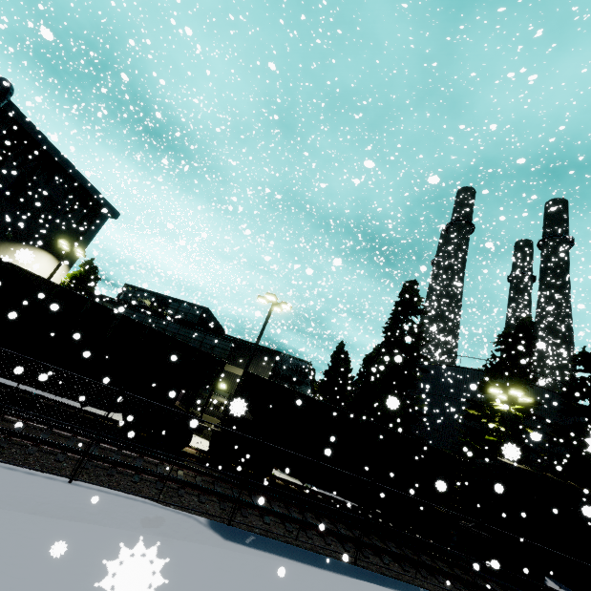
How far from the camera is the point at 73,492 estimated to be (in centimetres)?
657

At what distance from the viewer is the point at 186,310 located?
31146mm

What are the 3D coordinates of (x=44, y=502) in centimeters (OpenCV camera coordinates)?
(-477, 395, 579)

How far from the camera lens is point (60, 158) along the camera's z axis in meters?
25.1

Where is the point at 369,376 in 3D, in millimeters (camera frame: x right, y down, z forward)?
(7268, 8113, 30178)

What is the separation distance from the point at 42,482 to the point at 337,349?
2116 centimetres

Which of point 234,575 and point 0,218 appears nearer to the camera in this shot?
point 234,575

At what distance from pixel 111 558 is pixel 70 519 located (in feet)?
6.35

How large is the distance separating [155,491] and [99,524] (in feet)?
7.66

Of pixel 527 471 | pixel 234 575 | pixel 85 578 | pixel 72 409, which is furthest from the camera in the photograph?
pixel 527 471

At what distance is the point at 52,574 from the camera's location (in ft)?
12.6

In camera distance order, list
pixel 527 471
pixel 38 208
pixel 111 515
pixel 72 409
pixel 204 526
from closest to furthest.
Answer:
pixel 111 515
pixel 204 526
pixel 72 409
pixel 527 471
pixel 38 208

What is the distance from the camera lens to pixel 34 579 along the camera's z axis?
12.0 feet

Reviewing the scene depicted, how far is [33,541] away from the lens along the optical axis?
14.1 ft

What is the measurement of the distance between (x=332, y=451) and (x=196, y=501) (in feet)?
24.9

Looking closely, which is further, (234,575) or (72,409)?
(72,409)

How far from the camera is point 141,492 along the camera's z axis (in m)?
7.48

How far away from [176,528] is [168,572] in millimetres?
2806

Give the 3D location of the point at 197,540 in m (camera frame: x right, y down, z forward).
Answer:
(-2.34, 5.86, 7.24)

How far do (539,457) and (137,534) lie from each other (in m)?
30.5

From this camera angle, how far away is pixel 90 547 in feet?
15.2

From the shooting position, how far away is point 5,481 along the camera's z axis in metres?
5.93
